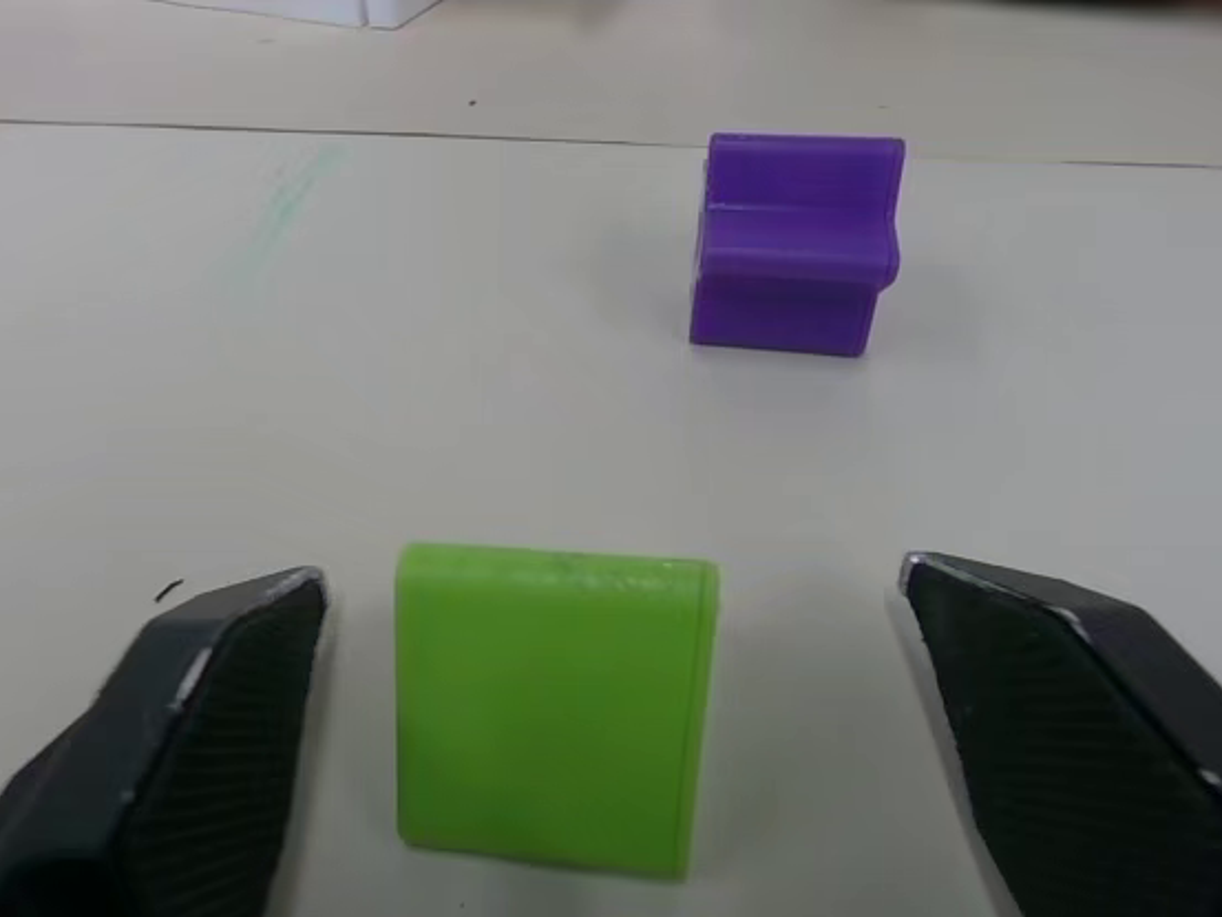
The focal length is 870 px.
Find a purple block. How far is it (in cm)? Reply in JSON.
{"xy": [798, 244], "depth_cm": 13.5}
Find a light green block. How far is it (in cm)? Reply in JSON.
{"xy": [553, 708], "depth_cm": 8.2}
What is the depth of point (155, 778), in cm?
6.0
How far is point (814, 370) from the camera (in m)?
0.14
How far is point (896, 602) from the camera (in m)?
0.11
